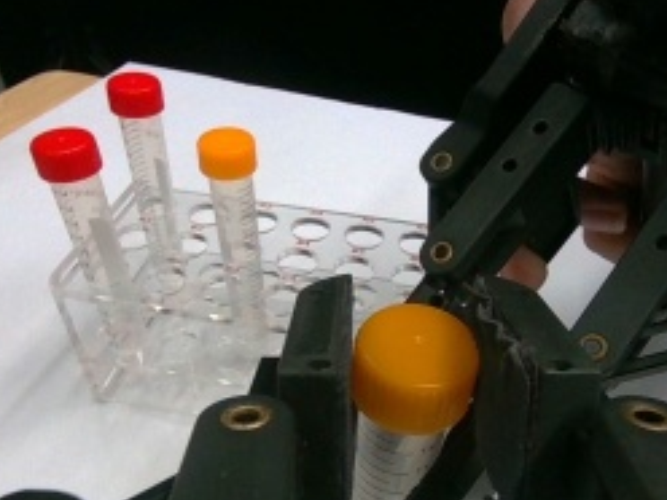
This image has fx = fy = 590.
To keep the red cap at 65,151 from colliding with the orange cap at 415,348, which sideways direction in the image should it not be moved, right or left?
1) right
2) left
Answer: 1
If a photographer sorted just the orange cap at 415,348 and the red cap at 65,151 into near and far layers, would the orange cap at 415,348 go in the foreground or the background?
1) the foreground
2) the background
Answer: 1
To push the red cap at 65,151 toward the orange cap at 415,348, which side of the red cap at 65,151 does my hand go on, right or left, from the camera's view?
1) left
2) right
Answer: 1
